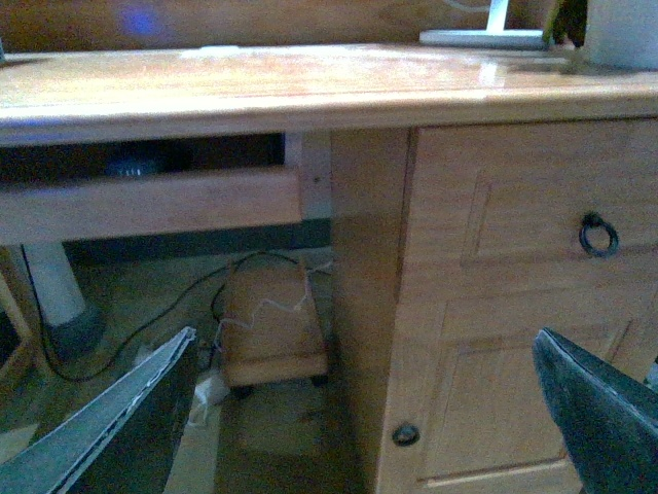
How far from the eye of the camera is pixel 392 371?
52.5cm

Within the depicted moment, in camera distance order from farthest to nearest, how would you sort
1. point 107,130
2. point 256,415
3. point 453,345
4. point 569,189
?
point 256,415 → point 453,345 → point 569,189 → point 107,130

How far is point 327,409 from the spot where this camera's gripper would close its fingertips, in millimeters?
1006

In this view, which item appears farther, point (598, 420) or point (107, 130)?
point (107, 130)

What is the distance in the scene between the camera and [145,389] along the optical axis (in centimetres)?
7.6

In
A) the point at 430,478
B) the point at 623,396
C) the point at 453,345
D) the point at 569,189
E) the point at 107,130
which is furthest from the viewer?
the point at 430,478

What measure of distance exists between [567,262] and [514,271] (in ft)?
0.203

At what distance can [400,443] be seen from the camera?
0.605 metres

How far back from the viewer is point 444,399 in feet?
1.890

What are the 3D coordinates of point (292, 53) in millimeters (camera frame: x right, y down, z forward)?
(-53, -287, 588)

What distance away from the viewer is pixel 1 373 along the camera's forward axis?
39.83 inches

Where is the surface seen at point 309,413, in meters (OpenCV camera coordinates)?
(-0.048, 0.404, 1.023)

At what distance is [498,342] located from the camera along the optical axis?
524 mm

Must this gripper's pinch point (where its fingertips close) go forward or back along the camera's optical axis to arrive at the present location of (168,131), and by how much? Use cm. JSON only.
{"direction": "forward", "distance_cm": 21.5}

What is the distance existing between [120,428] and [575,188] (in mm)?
448

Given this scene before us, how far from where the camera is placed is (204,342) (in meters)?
1.252

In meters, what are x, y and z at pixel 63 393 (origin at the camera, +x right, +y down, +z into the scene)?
(-0.711, 0.378, 1.084)

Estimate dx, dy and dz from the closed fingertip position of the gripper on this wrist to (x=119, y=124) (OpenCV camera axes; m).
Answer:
(-0.166, -0.119, 0.206)

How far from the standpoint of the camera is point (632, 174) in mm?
405

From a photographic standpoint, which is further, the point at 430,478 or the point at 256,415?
the point at 256,415

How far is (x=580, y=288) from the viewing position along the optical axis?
1.595ft

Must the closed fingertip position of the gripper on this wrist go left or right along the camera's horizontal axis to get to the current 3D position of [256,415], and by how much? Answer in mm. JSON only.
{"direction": "left", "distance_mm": 190}

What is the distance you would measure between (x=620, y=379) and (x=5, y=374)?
4.308 ft

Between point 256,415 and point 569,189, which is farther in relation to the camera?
point 256,415

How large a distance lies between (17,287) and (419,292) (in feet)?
3.397

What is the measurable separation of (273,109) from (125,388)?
29.0 cm

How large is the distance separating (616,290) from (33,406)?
1292mm
